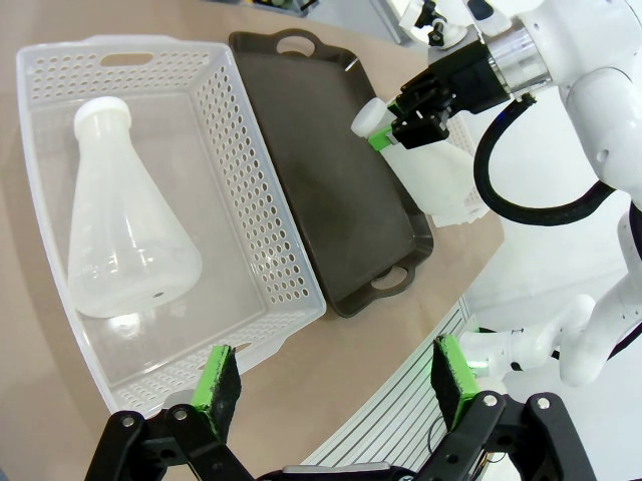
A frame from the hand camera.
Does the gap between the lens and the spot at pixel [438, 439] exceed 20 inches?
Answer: Yes.
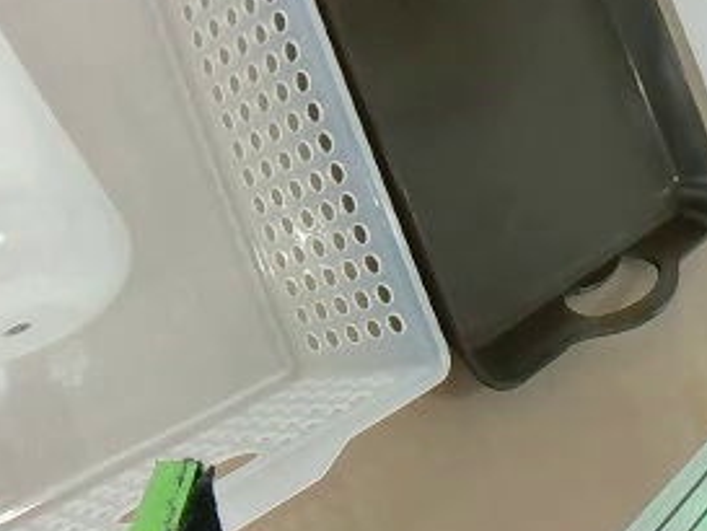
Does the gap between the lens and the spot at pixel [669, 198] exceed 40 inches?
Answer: No.
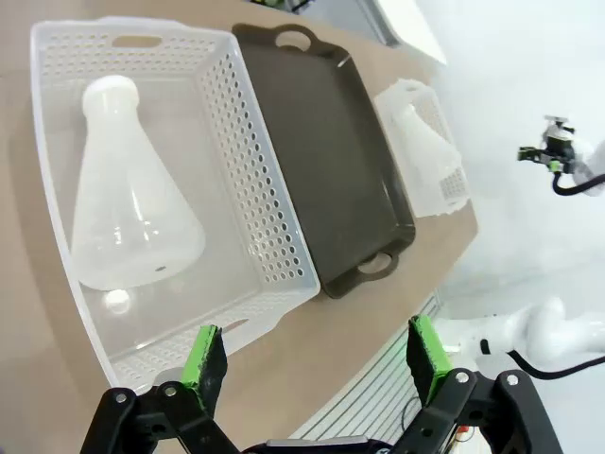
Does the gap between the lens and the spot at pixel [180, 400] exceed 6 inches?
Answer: No.
